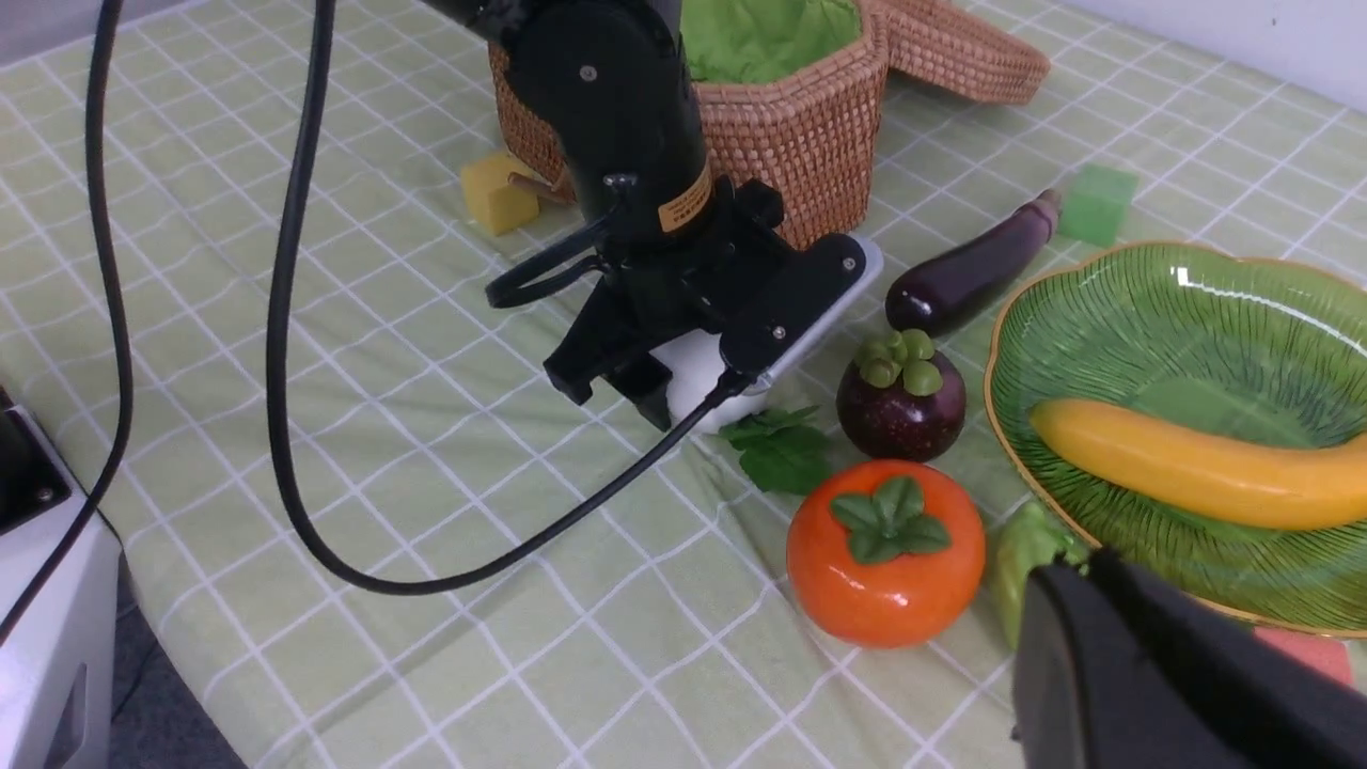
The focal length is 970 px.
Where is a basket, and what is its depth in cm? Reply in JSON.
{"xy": [790, 129], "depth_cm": 51.6}
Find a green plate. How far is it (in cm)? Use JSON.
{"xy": [1212, 340], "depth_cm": 55.4}
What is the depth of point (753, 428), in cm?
48.5
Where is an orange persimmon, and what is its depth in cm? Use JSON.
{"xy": [884, 532], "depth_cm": 40.4}
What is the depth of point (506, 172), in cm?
62.4
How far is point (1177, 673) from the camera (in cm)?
8.7
